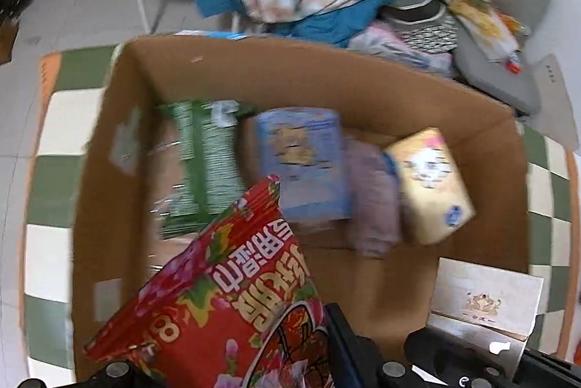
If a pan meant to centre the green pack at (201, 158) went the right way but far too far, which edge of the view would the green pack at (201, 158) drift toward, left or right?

right

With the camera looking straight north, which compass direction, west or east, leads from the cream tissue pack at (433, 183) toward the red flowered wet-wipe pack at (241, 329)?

west

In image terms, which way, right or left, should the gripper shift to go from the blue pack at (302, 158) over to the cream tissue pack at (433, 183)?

right

